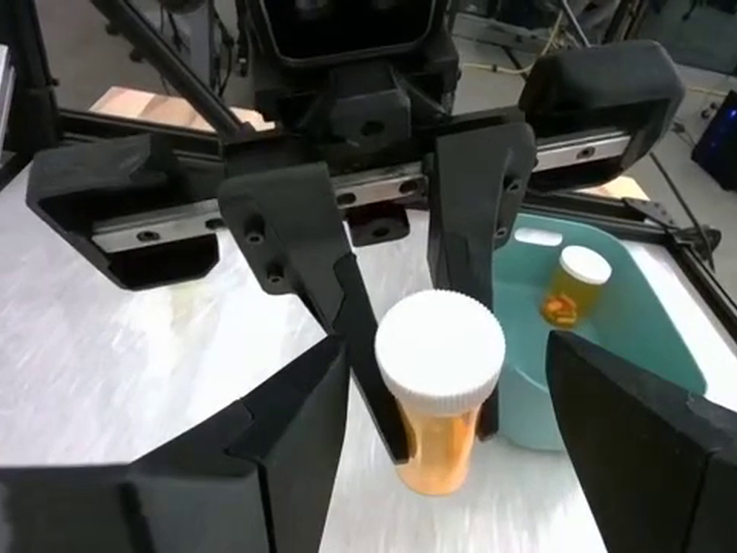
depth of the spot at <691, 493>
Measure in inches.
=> 2.4 in
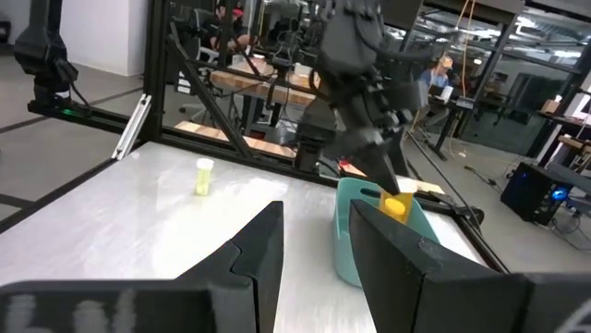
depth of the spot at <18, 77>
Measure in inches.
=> 120.4 in
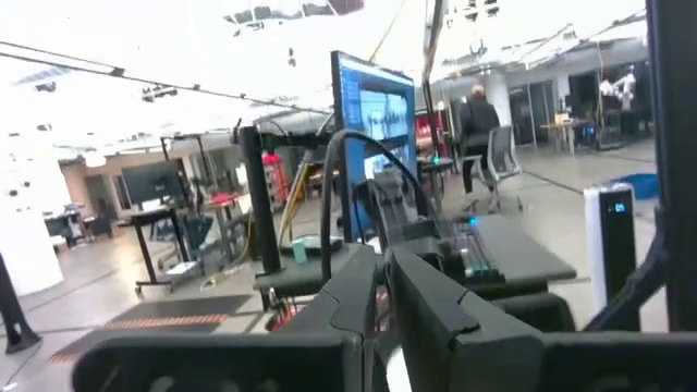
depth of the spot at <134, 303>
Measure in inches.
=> 143.1 in
